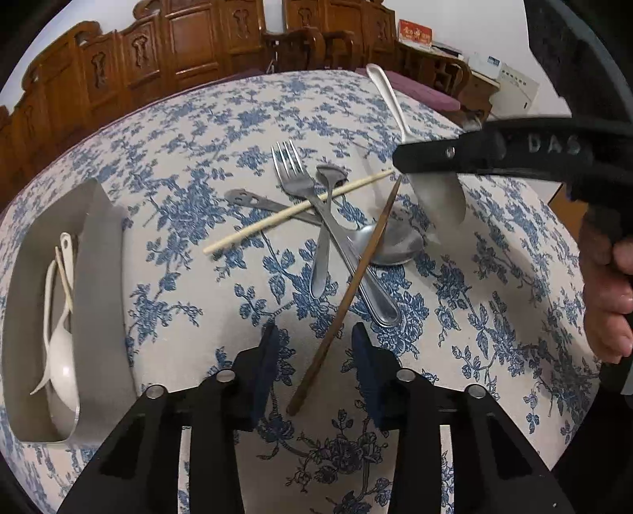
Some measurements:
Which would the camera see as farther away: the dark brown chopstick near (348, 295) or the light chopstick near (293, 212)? The light chopstick is the more distant one.
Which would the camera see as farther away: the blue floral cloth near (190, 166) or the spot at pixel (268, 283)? The blue floral cloth near (190, 166) is the more distant one.
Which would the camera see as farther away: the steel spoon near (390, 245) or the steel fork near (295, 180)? The steel fork is the more distant one.
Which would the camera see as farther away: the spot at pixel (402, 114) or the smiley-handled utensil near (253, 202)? The smiley-handled utensil near (253, 202) is the more distant one.
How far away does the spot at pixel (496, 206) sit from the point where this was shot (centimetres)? 22.1 centimetres or so.
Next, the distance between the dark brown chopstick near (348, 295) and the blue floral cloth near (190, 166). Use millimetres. Roughly 214 millimetres in a straight line.
